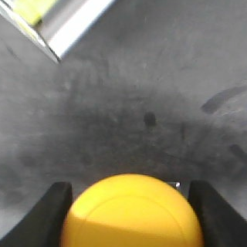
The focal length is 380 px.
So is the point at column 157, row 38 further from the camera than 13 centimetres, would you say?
Yep
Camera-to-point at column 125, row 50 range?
18.8 centimetres
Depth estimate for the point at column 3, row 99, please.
18.6 centimetres
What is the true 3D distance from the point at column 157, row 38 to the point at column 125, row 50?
1.7 centimetres
